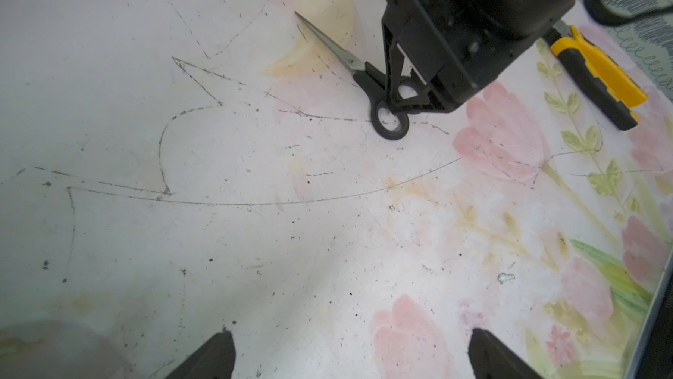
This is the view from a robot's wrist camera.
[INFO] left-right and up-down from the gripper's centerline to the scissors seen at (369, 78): 1.5 cm right; 8.1 cm up
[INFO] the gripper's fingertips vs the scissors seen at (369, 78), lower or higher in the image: lower
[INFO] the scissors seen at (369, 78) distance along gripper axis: 17.8 cm
